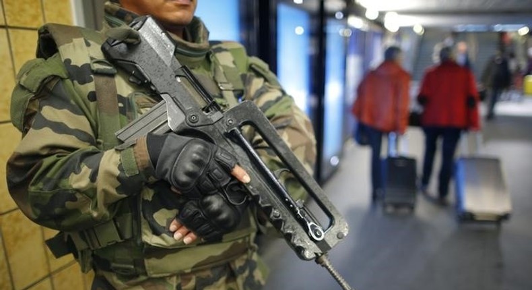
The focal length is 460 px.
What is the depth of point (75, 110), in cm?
180.3
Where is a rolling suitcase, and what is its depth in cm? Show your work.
Pixel: (481, 187)
Opposite edges: (466, 134), (489, 220)
Size in pixels = √((489 - 466)² + (220 - 134)²) = 89 px
Actual size ≈ 91.9 cm
Depth = focal length × actual size / size in pixels = 460 × 91.9 / 89 = 475.0 cm
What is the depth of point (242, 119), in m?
1.933
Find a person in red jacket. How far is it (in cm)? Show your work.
Pixel: (446, 116)
Opposite edges: (438, 201), (451, 48)
Size in pixels = √((451 - 438)² + (201 - 48)²) = 154 px
Actual size ≈ 167.1 cm
Depth = focal length × actual size / size in pixels = 460 × 167.1 / 154 = 499.1 cm
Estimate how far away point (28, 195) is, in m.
1.793
